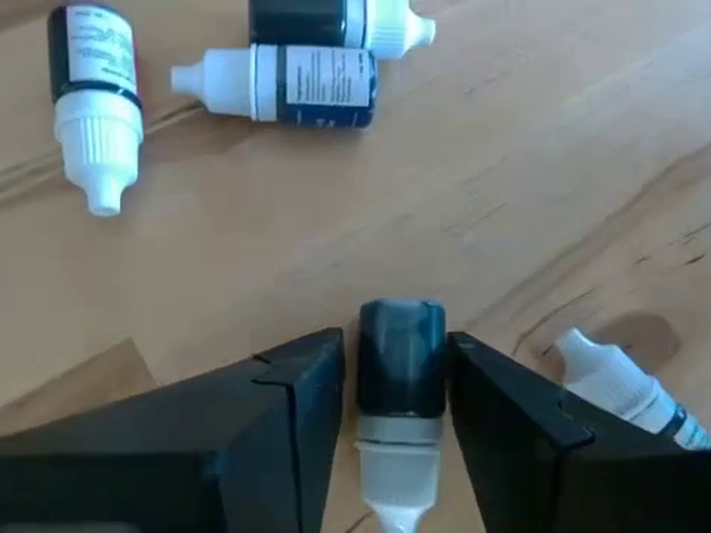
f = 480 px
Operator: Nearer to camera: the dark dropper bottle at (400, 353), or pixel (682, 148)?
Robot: dark dropper bottle at (400, 353)
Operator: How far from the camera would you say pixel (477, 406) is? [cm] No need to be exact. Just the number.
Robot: 8
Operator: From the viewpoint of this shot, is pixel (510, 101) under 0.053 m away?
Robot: No.
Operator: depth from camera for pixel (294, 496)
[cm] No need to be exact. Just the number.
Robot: 6
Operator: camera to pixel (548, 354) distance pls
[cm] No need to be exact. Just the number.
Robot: 11
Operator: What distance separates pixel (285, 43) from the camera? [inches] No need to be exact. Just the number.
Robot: 5
